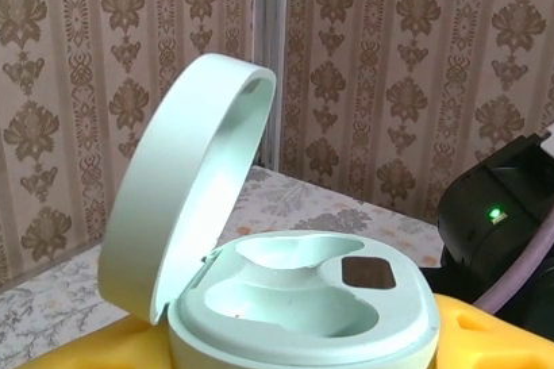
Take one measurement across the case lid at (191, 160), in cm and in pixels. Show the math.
Actual size ≈ 3.7 cm
Opposite edges: (127, 311), (235, 59)
Apparent size = √((235 - 127)² + (311 - 59)²) = 274 px
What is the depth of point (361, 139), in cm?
87.8
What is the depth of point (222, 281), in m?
0.08
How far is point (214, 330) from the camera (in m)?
0.07
